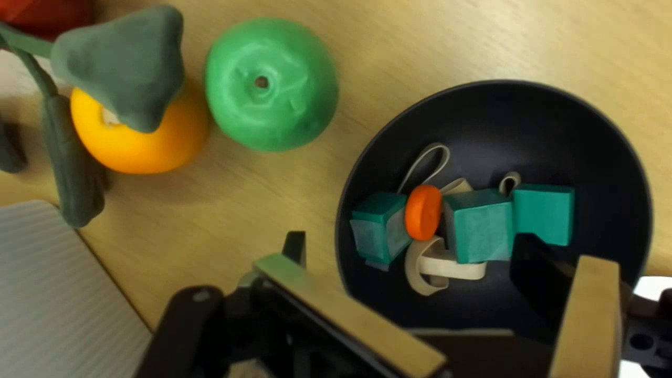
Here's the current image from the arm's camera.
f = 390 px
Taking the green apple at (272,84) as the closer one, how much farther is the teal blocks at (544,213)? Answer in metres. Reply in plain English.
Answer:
I'd say 0.047 m.
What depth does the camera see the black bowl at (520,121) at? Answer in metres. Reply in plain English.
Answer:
Looks like 0.241 m.
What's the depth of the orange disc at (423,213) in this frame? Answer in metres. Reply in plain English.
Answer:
Its depth is about 0.245 m.
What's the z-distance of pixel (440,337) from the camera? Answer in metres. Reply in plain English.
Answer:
Estimated at 0.084 m.
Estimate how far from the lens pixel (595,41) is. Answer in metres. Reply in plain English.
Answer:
Roughly 0.249 m from the viewpoint.
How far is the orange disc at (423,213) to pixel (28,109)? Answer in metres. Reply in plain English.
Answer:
They're about 0.289 m apart.
